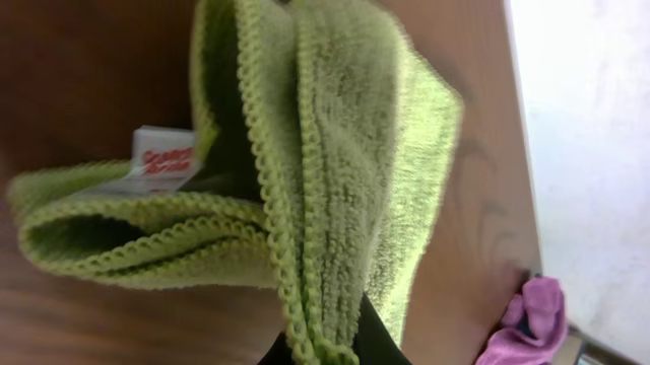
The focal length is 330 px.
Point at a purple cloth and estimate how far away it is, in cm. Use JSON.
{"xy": [515, 349], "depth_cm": 54.0}
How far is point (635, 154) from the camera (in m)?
0.353
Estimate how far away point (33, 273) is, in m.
0.092
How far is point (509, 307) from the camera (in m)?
0.582
